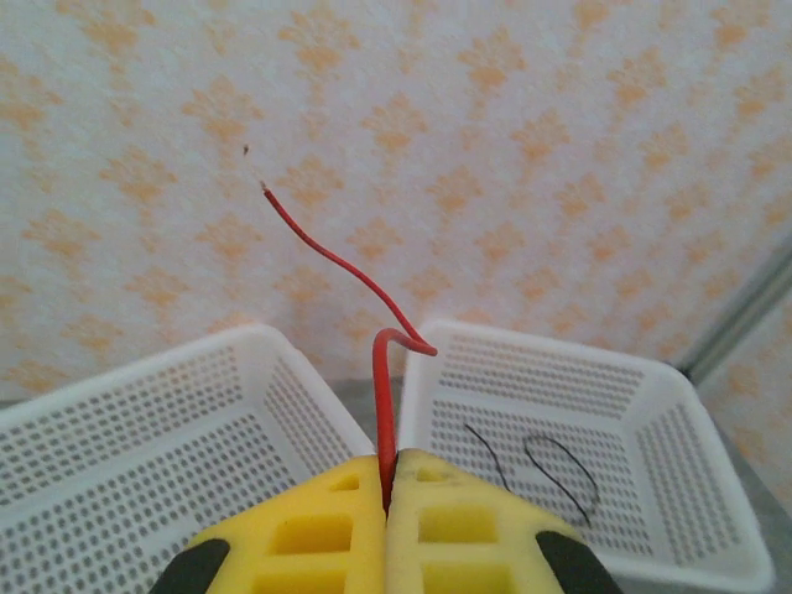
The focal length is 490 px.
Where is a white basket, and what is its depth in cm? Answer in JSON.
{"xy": [672, 519], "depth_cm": 53.3}
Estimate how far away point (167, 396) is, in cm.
50.9
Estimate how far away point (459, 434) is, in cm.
60.0
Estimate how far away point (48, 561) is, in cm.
42.9
